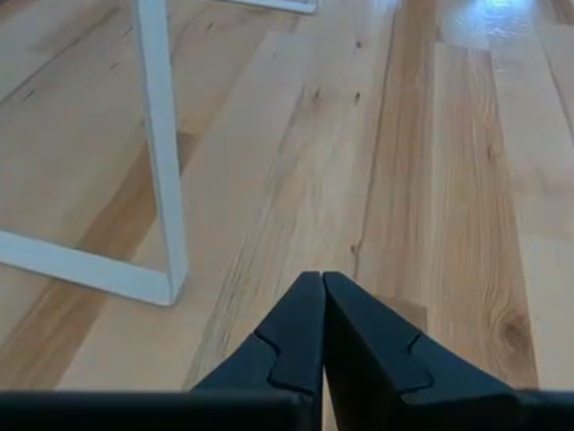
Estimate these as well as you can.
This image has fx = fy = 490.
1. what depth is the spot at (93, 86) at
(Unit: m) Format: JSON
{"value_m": 0.319}
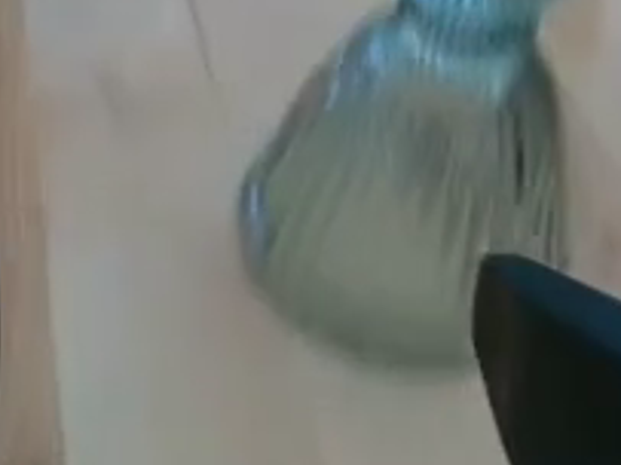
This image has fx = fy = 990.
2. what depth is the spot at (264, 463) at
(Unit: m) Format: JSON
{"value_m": 0.183}
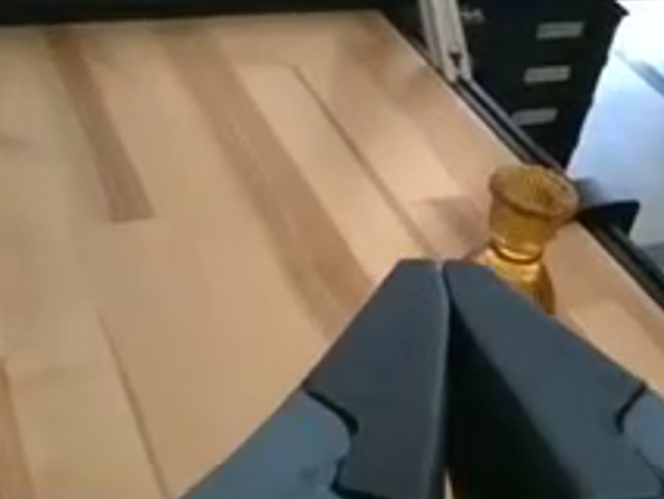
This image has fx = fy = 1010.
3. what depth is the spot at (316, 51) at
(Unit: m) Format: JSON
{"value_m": 0.718}
